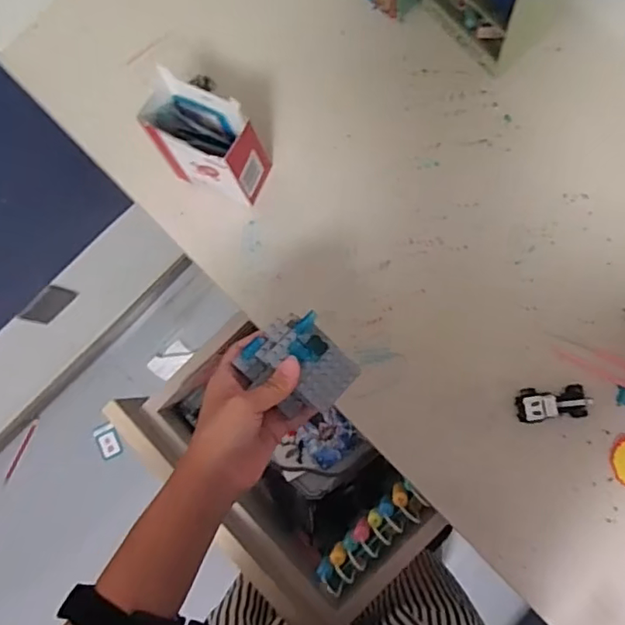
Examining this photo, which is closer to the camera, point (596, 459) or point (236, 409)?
point (236, 409)

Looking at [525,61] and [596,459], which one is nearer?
[596,459]

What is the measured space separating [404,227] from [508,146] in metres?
0.142

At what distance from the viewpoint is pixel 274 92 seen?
63.9 cm

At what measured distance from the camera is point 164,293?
1432mm

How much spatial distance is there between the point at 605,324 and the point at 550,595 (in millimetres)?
276

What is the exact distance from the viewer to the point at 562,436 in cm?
53.8

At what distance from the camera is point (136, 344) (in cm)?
141.1

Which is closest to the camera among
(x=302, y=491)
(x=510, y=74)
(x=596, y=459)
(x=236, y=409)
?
(x=236, y=409)

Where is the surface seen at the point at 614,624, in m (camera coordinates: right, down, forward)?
(0.296, 0.304, 0.513)

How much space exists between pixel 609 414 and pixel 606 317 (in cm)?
9.9

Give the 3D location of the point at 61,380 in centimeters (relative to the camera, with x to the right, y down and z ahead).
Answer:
(-58.8, 16.3, 138.6)

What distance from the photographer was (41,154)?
0.898m

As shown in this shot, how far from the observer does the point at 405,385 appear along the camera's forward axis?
0.577m

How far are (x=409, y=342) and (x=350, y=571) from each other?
267 mm

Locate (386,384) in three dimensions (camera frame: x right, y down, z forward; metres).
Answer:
(0.081, 0.076, 0.578)

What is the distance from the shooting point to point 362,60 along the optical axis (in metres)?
0.626

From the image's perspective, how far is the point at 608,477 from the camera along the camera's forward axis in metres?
0.529

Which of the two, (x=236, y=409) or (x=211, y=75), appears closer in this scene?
(x=236, y=409)

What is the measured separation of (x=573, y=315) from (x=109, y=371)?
1147mm

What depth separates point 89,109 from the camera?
0.691m

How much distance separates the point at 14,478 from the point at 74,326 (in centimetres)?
51.3

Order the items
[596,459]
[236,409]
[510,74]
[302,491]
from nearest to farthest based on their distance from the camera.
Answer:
[236,409] < [596,459] < [510,74] < [302,491]
